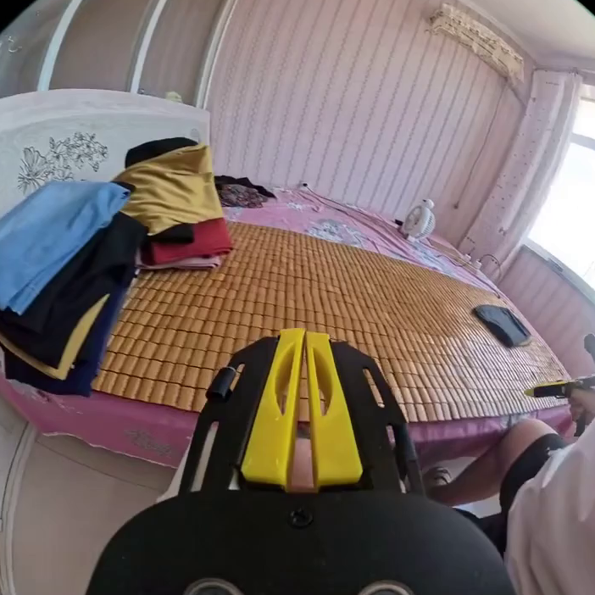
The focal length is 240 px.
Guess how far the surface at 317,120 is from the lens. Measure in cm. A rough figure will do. 188 centimetres
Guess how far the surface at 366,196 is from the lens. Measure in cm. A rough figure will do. 230 centimetres
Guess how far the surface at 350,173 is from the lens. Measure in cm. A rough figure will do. 216 centimetres
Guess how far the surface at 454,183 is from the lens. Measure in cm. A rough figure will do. 215 centimetres
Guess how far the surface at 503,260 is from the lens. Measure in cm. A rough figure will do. 191 centimetres
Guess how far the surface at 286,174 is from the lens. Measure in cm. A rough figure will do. 216 centimetres
